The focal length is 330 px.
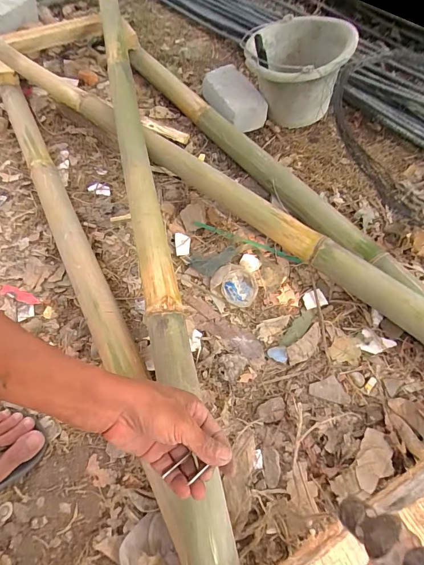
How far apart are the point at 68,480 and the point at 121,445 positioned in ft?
0.737

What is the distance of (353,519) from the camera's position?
0.285 meters

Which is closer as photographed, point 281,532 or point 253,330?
point 281,532

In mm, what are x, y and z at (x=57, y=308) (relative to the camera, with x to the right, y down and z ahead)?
(-290, 49, 623)

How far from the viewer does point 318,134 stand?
835mm

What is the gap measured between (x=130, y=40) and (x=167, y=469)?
3.863 ft

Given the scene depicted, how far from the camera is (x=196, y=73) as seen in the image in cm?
102.6

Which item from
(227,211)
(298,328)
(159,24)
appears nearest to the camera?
(298,328)

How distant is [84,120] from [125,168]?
31.2 cm

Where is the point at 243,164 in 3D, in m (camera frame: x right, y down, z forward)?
(0.074, -0.275, 0.773)

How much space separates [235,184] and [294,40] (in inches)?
19.49

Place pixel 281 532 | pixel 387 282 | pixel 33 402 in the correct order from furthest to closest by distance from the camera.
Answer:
pixel 387 282 → pixel 281 532 → pixel 33 402

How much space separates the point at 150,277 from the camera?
513 millimetres

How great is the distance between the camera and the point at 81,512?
18.06 inches

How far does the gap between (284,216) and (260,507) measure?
0.451 metres

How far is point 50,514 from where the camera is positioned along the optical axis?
1.501 ft

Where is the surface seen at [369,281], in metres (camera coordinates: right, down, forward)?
(0.257, -0.002, 0.542)

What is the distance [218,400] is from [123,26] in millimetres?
1145

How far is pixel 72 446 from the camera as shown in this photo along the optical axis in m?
0.502

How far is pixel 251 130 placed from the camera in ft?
2.834

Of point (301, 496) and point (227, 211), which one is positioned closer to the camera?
point (301, 496)

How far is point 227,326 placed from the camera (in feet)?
1.927

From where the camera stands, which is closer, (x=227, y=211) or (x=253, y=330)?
(x=253, y=330)
